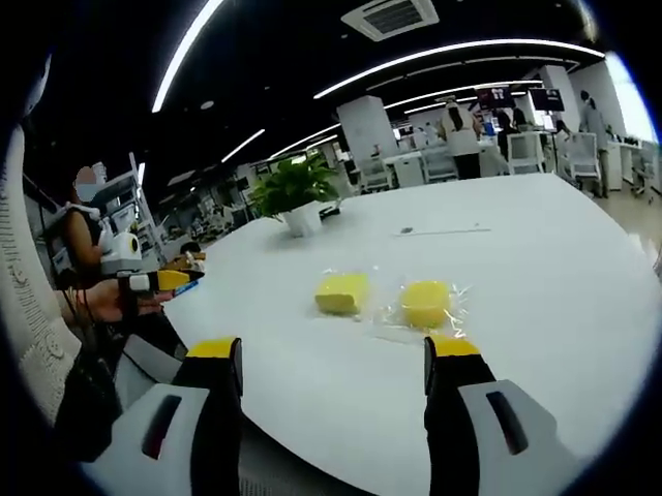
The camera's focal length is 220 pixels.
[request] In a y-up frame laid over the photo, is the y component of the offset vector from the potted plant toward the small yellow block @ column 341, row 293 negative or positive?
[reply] Negative
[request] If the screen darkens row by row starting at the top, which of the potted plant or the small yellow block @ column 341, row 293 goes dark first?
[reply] The potted plant
